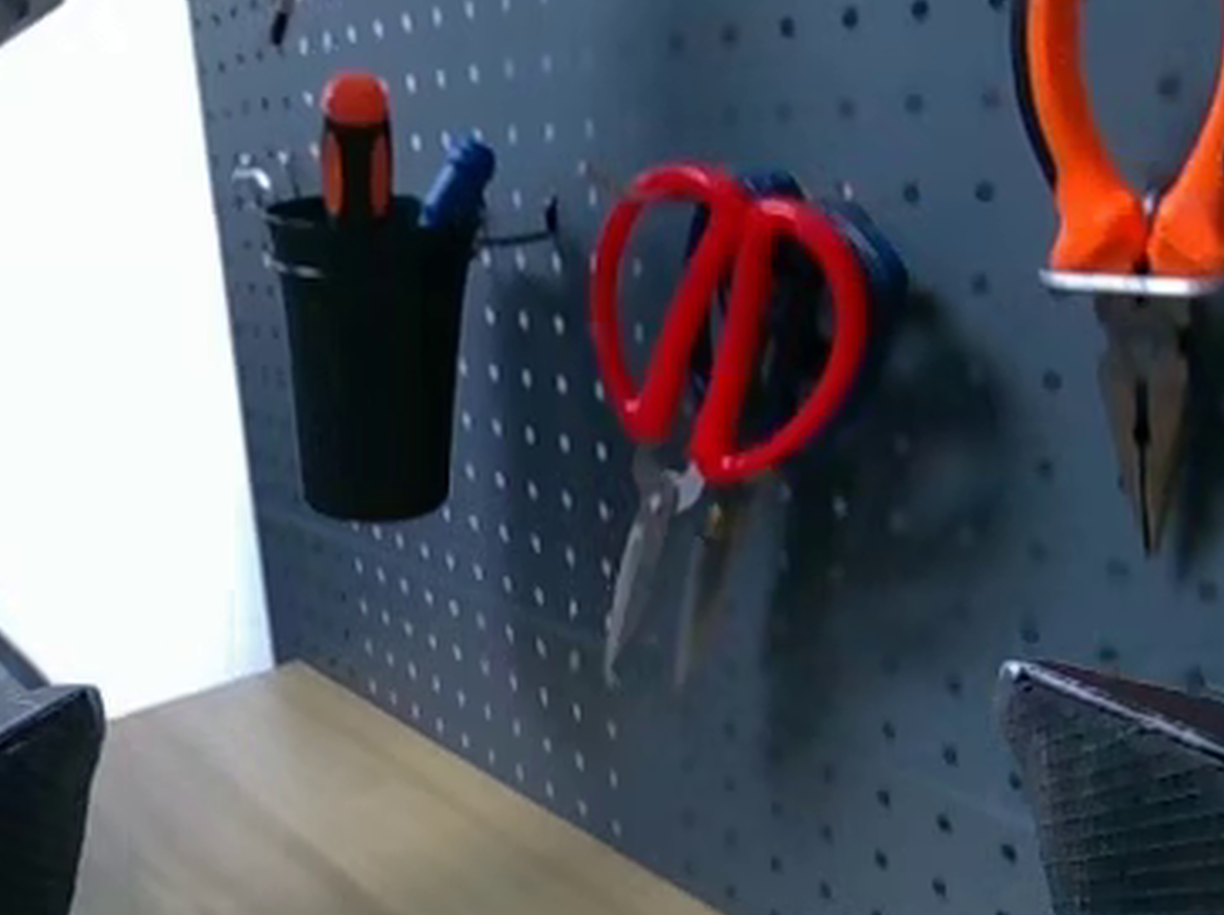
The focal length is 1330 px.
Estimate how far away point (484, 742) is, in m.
0.666
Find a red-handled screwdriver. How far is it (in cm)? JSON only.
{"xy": [357, 105], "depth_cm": 41.9}
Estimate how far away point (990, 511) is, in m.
0.364
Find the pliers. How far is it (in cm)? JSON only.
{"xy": [1145, 256], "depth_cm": 28.1}
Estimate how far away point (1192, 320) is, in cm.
30.4
